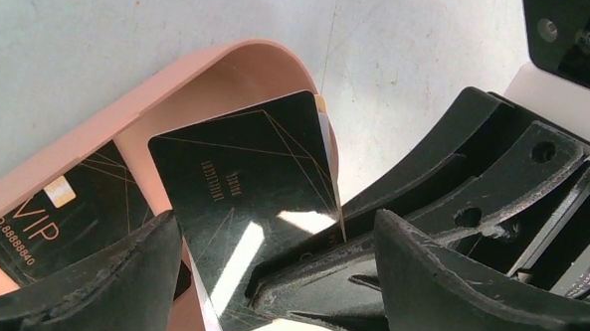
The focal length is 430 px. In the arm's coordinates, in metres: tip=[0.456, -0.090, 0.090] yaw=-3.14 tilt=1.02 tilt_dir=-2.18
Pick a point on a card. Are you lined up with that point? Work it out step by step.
Card: at (243, 163)
Spot straight below the gripper: (277, 218)
Gap right in the picture: about -0.017 m
Gap up in the picture: about 0.020 m
Picture right, in the arm's axes = (cos(yaw), sin(yaw)) = (cos(-3.14), sin(-3.14)) = (-1.000, -0.002)
Picture up, in the arm's axes = (-sin(yaw), cos(yaw)) = (0.002, -1.000)
Move = gap right * picture right + gap up * picture up = -0.017 * (-1.000, -0.002) + 0.020 * (0.002, -1.000) = (0.017, -0.020) m
Goal = tip + move = (0.456, -0.090) + (0.017, -0.020) = (0.473, -0.110) m
Length of the move = sqrt(0.017^2 + (-0.020)^2) = 0.026 m
Lined up (within 0.02 m)? 0.026 >= 0.02, so no
